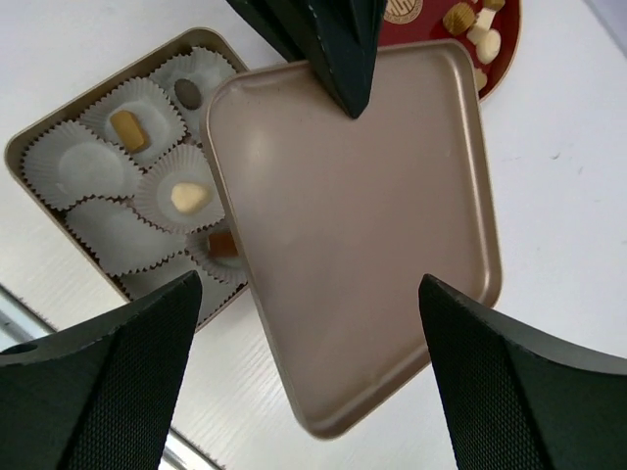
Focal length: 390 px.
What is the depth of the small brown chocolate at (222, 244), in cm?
32.8
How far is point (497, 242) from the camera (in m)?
0.279
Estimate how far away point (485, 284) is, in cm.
28.6
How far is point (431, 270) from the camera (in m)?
0.260
